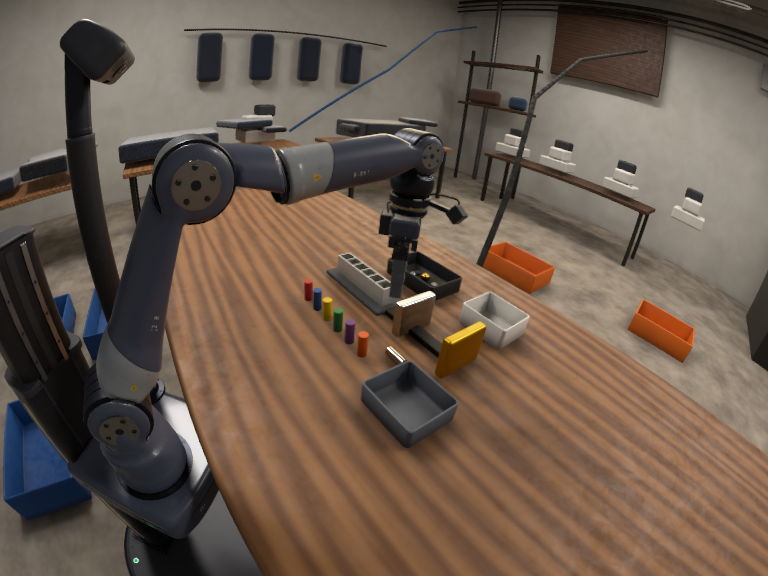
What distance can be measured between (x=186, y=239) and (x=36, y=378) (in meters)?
0.87

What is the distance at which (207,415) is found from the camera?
21.78 inches

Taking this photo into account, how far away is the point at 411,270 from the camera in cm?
110.8

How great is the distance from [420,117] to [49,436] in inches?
297.25

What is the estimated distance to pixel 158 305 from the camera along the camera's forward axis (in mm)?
363

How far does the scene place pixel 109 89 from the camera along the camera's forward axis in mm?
3218

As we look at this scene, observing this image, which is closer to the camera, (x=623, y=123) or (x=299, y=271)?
(x=299, y=271)

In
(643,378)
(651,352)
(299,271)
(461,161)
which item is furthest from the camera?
(461,161)

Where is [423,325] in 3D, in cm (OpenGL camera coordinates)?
(9.6, -9.1, -85.4)

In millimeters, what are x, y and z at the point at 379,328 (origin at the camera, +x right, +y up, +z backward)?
(-11, -97, -841)

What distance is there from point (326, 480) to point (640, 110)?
6.30 m

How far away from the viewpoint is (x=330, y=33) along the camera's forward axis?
4.76 metres

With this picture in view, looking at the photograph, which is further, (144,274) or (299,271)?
(299,271)

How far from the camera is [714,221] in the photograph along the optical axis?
11.728 ft

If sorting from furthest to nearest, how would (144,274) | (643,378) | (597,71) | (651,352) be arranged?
(597,71) → (651,352) → (643,378) → (144,274)

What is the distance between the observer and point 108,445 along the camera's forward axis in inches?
14.83

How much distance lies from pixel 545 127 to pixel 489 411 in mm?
6468

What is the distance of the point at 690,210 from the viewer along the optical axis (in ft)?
9.70

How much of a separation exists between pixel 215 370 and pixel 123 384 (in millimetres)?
291

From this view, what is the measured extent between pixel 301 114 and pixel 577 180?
172.82 inches

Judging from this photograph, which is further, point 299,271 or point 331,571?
point 299,271

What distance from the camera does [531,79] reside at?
541.6 cm

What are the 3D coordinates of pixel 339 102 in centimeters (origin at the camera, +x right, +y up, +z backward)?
(-77.8, 324.4, -555.7)
